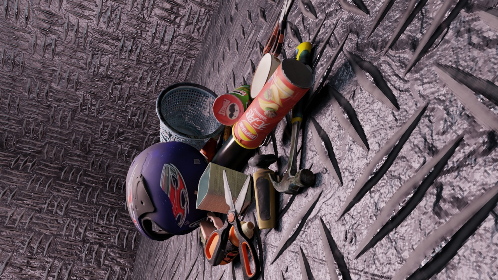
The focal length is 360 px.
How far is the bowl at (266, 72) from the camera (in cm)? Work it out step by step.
Edge pixels: (277, 58), (250, 96)
Real size across the line of sight ≈ 11.1 cm
Size in pixels = √((277 − 250)² + (96 − 58)²) = 47 px
Depth = focal length × real size / size in pixels = 360 × 11.1 / 47 = 85.0 cm
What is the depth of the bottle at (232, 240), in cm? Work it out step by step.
Edge pixels: (253, 224), (219, 264)
Real size across the line of sight ≈ 11.6 cm
Size in pixels = √((253 − 219)² + (264 − 224)²) = 52 px
Depth = focal length × real size / size in pixels = 360 × 11.6 / 52 = 80.3 cm
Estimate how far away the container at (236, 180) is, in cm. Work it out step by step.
Edge pixels: (197, 190), (251, 190)
Real size across the line of sight ≈ 13.0 cm
Size in pixels = 251 − 197 = 54 px
Depth = focal length × real size / size in pixels = 360 × 13.0 / 54 = 86.7 cm
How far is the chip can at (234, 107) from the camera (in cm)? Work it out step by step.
Edge pixels: (214, 115), (251, 98)
Real size across the line of sight ≈ 10.3 cm
Size in pixels = √((251 − 214)² + (115 − 98)²) = 41 px
Depth = focal length × real size / size in pixels = 360 × 10.3 / 41 = 90.4 cm
